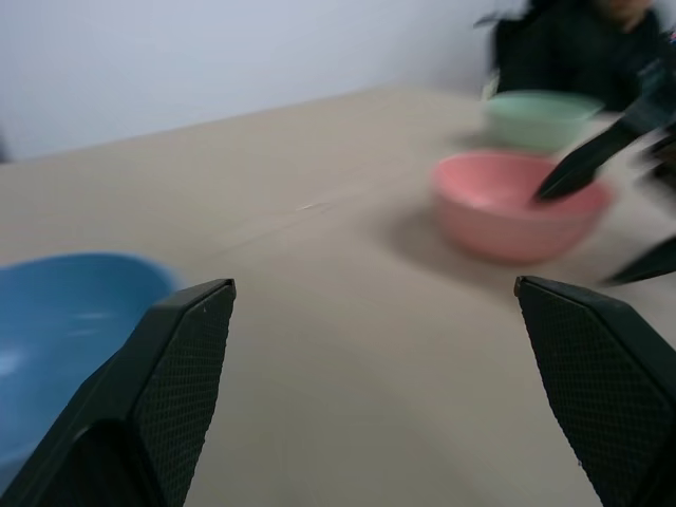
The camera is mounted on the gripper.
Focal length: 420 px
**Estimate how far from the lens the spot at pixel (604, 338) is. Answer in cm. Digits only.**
7.0

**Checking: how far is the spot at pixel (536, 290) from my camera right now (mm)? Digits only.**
94

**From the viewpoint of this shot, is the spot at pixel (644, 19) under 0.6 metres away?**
no

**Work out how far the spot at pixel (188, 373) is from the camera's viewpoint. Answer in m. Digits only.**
0.073

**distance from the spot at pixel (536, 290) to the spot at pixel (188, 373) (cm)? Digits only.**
7.5

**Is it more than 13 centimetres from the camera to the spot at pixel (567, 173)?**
yes

